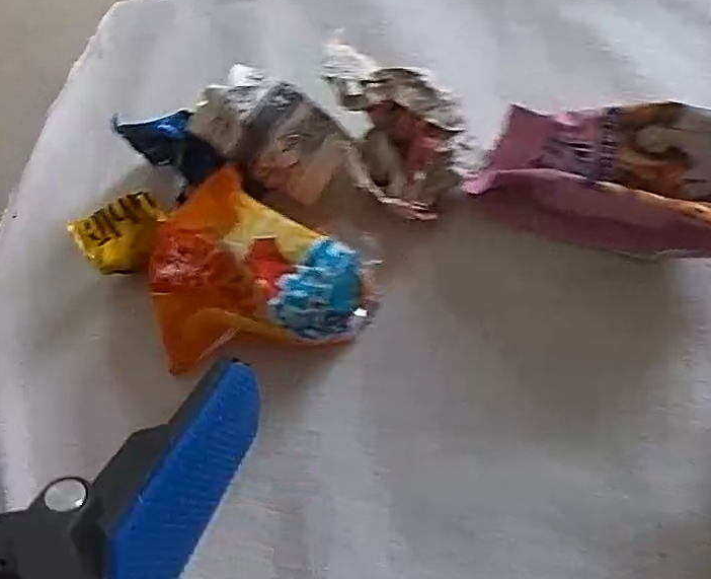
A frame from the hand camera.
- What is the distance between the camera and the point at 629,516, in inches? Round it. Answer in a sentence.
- I'd estimate 9 inches.
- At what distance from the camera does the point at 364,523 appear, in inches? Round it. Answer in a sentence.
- The camera is 10 inches from the point at 364,523.
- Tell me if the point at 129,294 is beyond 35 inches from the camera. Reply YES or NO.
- NO
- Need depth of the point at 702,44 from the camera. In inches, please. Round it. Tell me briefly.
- Roughly 12 inches.
